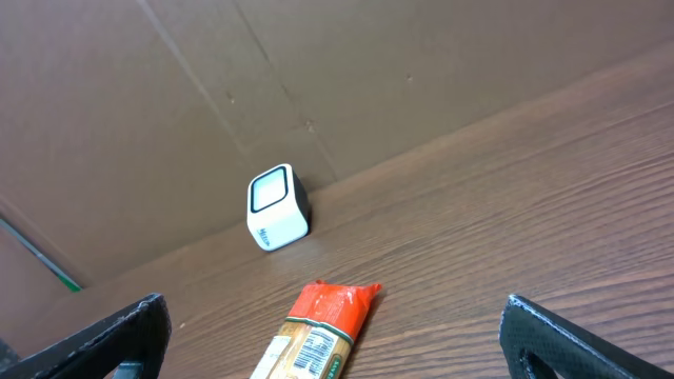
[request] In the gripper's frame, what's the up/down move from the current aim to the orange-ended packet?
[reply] Down by 7.1 inches
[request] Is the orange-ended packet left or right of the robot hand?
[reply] Left
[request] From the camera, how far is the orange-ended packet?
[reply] 11.6 inches
